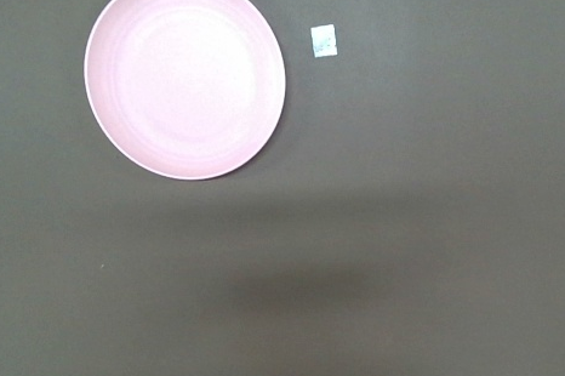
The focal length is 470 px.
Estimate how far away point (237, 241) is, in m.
0.534
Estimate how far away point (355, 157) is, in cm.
51.6
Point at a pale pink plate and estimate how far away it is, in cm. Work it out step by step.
Location: (184, 77)
Opposite edges: (110, 2), (258, 150)
Size in the image = sqrt((258 - 110)^2 + (150 - 2)^2) = 209 px
Actual size: about 19.8 cm
Distance from the camera = focal length * actual size / size in the image = 470 * 19.8 / 209 = 44.5 cm
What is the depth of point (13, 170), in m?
0.507
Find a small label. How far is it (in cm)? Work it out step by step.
Location: (323, 41)
Opposite edges: (322, 26), (325, 56)
Size in the image = sqrt((325 - 322)^2 + (56 - 26)^2) = 30 px
Actual size: about 3.0 cm
Distance from the camera = focal length * actual size / size in the image = 470 * 3.0 / 30 = 47.0 cm
